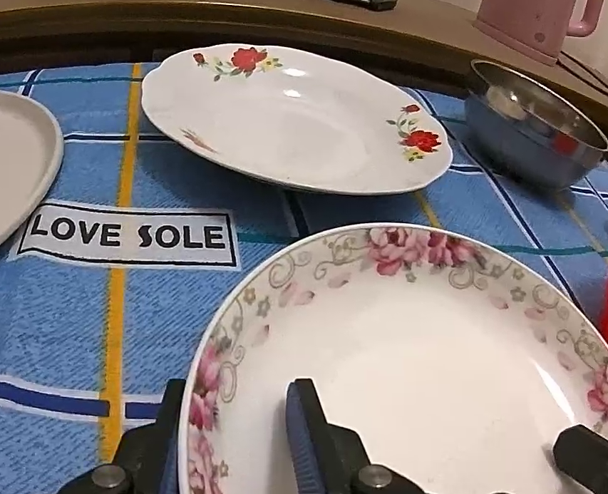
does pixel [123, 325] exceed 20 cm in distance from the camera no
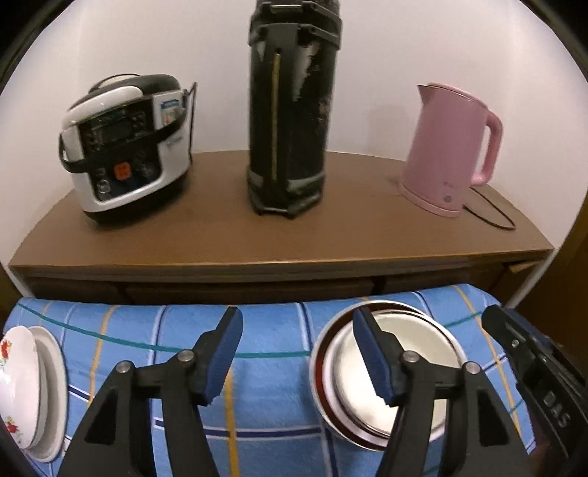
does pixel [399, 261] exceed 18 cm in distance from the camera yes
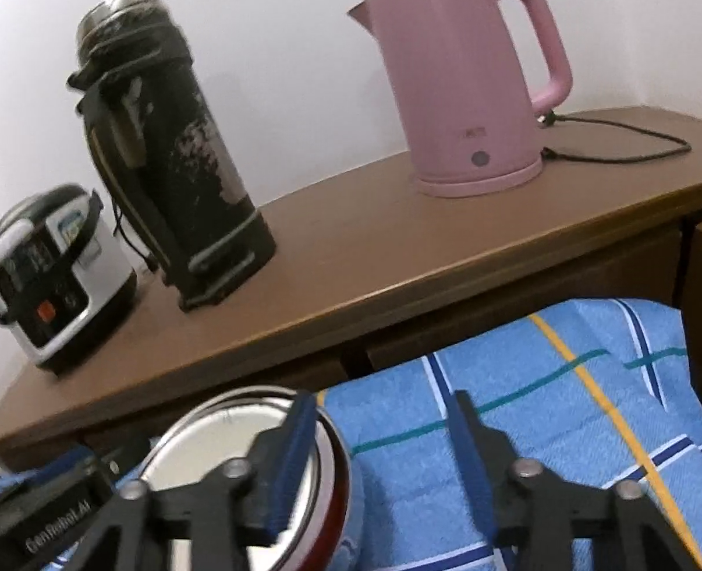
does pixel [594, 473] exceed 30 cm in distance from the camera no
